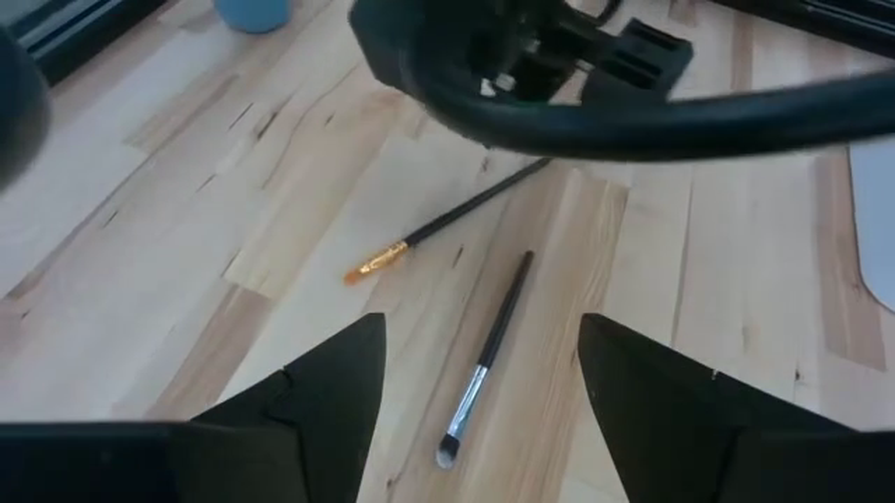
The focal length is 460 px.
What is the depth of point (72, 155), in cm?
28.8
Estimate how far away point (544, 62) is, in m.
0.196
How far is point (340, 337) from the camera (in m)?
0.087
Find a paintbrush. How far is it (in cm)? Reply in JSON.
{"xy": [449, 447], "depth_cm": 22.4}
